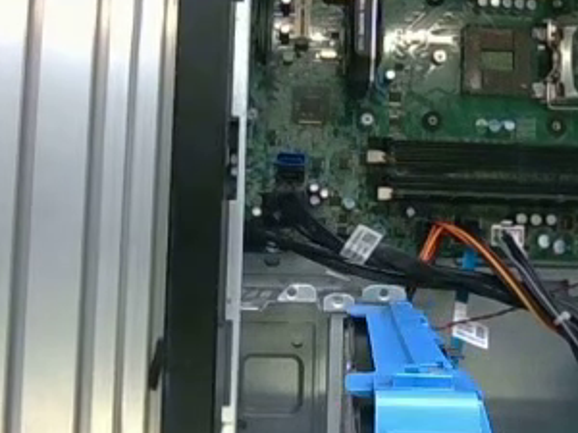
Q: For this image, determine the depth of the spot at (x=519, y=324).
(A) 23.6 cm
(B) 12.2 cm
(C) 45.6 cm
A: C
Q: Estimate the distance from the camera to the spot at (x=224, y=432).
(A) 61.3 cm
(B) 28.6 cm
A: B
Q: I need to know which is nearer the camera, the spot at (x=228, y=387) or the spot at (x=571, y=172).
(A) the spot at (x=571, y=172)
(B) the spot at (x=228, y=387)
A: B
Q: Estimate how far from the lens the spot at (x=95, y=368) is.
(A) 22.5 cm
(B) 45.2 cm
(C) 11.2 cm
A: B
